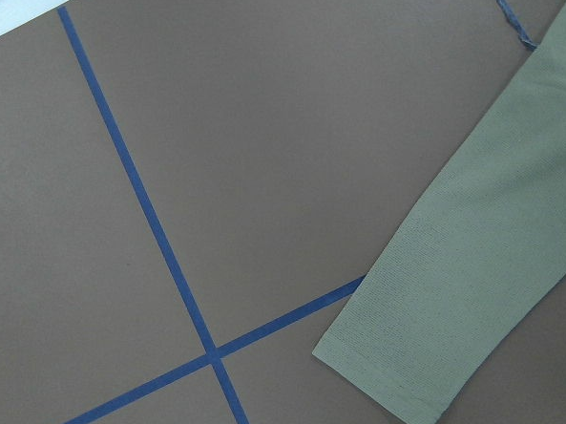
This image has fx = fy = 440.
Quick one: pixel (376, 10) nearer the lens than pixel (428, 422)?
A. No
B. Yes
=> A. No
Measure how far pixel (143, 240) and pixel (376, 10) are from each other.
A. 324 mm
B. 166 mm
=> A. 324 mm
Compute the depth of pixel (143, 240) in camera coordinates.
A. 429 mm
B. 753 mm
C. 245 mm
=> A. 429 mm
